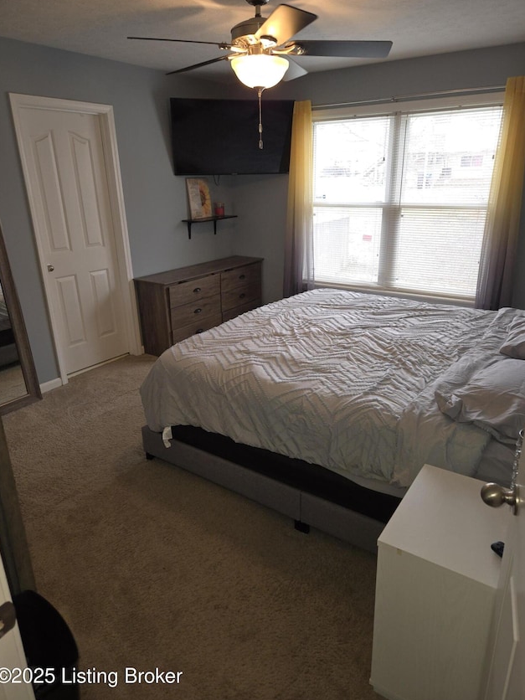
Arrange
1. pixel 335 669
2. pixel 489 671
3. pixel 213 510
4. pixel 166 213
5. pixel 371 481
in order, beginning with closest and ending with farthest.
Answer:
1. pixel 489 671
2. pixel 335 669
3. pixel 371 481
4. pixel 213 510
5. pixel 166 213

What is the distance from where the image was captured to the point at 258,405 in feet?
6.99

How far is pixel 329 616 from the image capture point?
5.74 feet

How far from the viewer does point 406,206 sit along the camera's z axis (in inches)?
163

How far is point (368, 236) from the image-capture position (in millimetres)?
4449

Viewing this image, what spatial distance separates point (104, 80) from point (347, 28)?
1.95 meters

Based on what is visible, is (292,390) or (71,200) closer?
(292,390)

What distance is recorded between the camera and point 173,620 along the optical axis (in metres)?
1.76

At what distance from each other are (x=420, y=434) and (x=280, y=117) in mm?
3698

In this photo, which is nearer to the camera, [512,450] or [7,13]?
[512,450]

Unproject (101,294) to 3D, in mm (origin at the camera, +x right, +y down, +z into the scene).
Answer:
(-1454, -504, 4117)

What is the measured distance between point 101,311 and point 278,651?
10.7ft

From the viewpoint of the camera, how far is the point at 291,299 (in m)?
3.66

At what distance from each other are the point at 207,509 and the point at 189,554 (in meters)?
0.31

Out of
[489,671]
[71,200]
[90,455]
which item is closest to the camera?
[489,671]

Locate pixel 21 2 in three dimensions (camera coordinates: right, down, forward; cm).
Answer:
(-128, -185, 243)

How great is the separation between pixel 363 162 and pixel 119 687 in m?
4.24

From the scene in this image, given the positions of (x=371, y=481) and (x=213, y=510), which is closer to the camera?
(x=371, y=481)

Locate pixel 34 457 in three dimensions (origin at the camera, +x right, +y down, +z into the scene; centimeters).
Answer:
(-142, 67, 284)

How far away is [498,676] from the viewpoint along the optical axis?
87 centimetres

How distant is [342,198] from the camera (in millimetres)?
4497

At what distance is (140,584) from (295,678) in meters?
0.74

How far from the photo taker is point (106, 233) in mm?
4044
